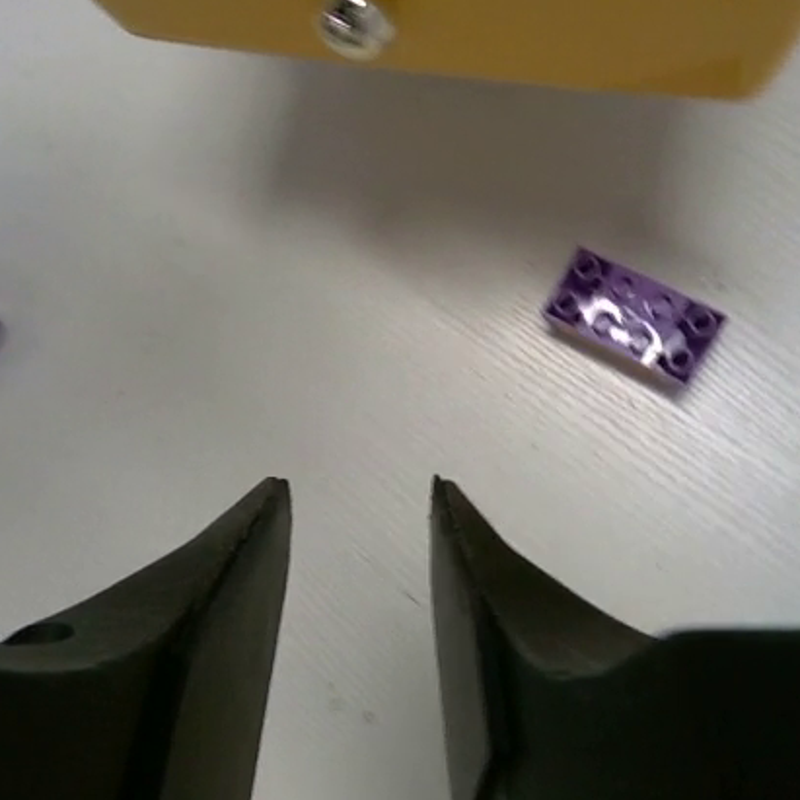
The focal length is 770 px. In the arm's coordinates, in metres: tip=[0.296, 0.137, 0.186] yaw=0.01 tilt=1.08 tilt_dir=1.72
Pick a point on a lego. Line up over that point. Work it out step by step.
Lego: at (606, 302)
Where the gripper would land: (484, 523)
Error right in the image ≈ 0.051 m
Error up in the image ≈ 0.083 m
Image right, in the arm's axes = (cos(yaw), sin(yaw)) = (cos(0.01), sin(0.01)) = (1.000, 0.010)
Image up, in the arm's axes = (-sin(yaw), cos(yaw)) = (-0.010, 1.000)
Move = error right * image right + error up * image up = 0.051 * (1.000, 0.010) + 0.083 * (-0.010, 1.000) = (0.050, 0.084) m
Goal = tip + move = (0.296, 0.137) + (0.050, 0.084) = (0.346, 0.221) m
Distance to move = sqrt(0.050^2 + 0.084^2) = 0.098 m
Lined up already (within 0.02 m)? 0.098 >= 0.02, so no
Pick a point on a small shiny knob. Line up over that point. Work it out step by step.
Small shiny knob: at (355, 20)
Where the gripper would land: (484, 523)
Error right in the image ≈ -0.013 m
Error up in the image ≈ 0.128 m
Image right, in the arm's axes = (cos(yaw), sin(yaw)) = (cos(0.01), sin(0.01)) = (1.000, 0.010)
Image up, in the arm's axes = (-sin(yaw), cos(yaw)) = (-0.010, 1.000)
Move = error right * image right + error up * image up = -0.013 * (1.000, 0.010) + 0.128 * (-0.010, 1.000) = (-0.014, 0.128) m
Goal = tip + move = (0.296, 0.137) + (-0.014, 0.128) = (0.282, 0.265) m
Distance to move = sqrt((-0.014)^2 + 0.128^2) = 0.129 m
Lined up already (within 0.02 m)? 0.129 >= 0.02, so no
